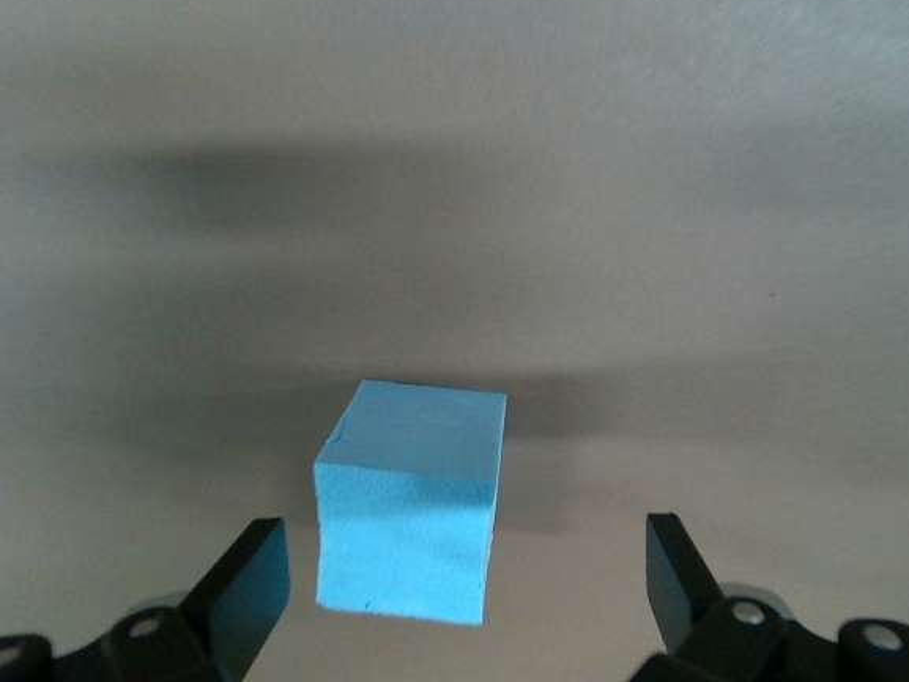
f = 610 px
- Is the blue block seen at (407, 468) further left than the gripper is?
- Yes.
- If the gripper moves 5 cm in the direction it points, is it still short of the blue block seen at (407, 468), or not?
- No.
